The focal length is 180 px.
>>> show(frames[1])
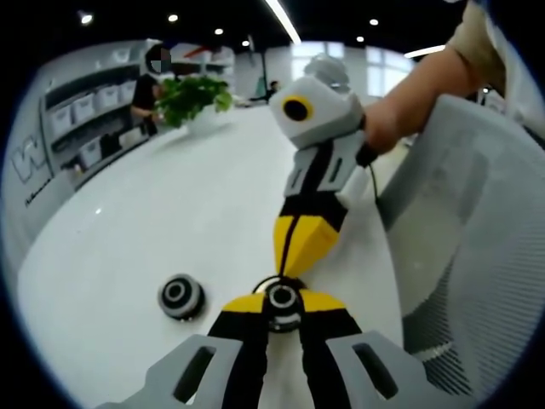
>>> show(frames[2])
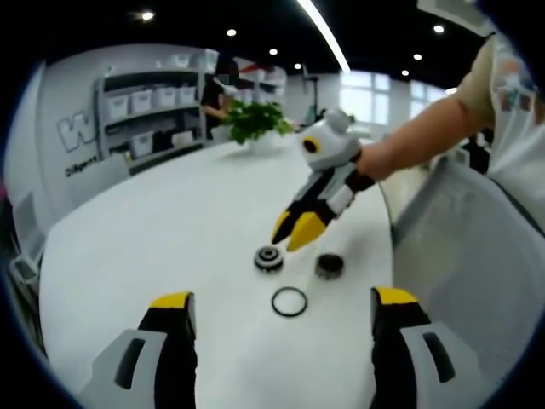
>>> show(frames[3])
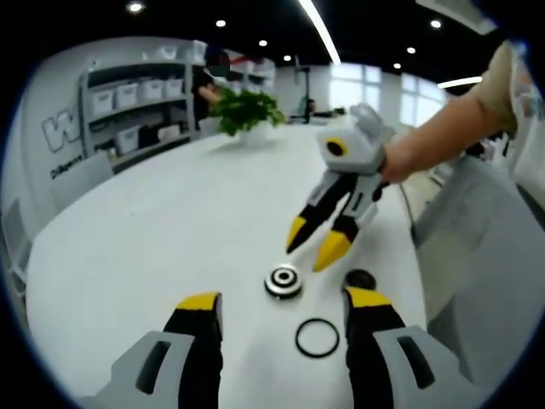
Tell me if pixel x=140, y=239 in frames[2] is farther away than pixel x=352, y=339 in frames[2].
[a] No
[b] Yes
b
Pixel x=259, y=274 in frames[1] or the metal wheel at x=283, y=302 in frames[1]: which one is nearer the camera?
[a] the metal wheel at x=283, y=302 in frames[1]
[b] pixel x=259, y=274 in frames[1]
a
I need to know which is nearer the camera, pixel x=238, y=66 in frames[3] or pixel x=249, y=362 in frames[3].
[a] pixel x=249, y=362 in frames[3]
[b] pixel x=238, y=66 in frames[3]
a
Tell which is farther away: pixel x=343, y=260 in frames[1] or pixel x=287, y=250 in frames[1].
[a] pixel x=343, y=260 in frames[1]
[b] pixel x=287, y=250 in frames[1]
a
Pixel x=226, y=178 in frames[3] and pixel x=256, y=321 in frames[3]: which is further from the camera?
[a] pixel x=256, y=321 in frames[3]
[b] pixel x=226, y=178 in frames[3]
b
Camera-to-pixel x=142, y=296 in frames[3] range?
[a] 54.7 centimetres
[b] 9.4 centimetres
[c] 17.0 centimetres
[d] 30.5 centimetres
c
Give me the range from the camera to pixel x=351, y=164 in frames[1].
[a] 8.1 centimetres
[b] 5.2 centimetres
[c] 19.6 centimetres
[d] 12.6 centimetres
d
